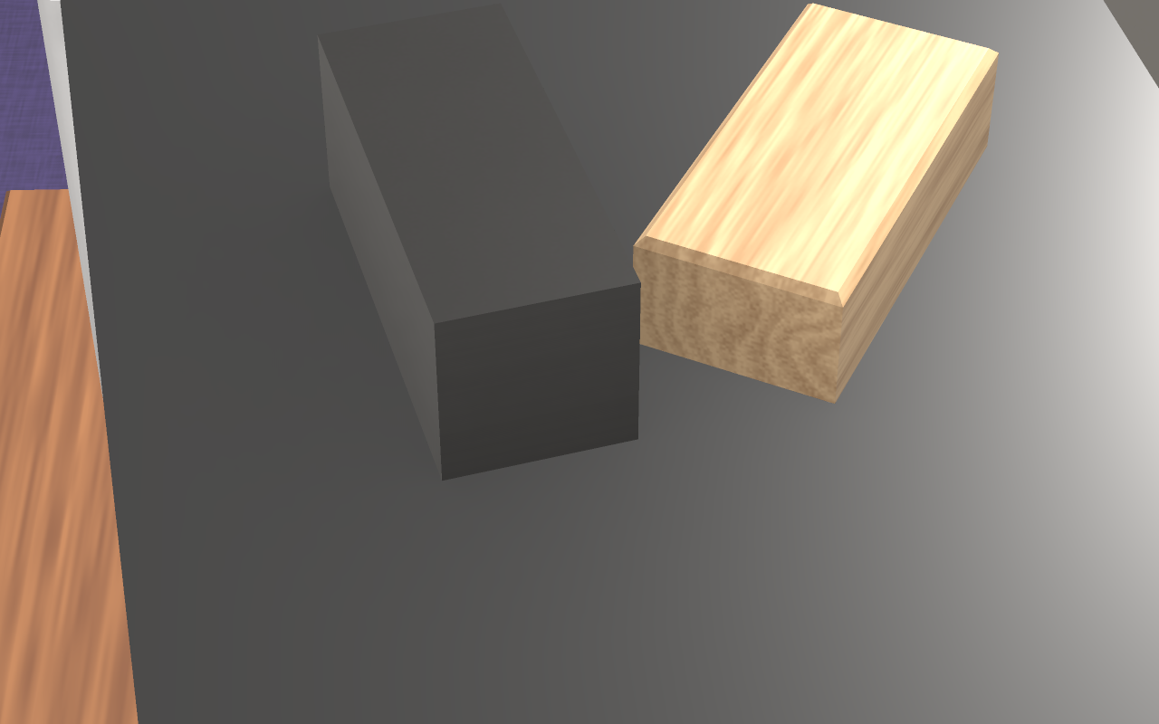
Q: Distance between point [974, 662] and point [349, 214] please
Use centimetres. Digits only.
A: 13
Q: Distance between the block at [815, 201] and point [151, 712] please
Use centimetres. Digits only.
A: 13
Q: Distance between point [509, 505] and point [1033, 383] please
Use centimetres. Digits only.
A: 9
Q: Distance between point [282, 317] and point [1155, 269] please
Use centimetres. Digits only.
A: 14
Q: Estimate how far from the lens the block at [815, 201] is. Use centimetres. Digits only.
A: 42
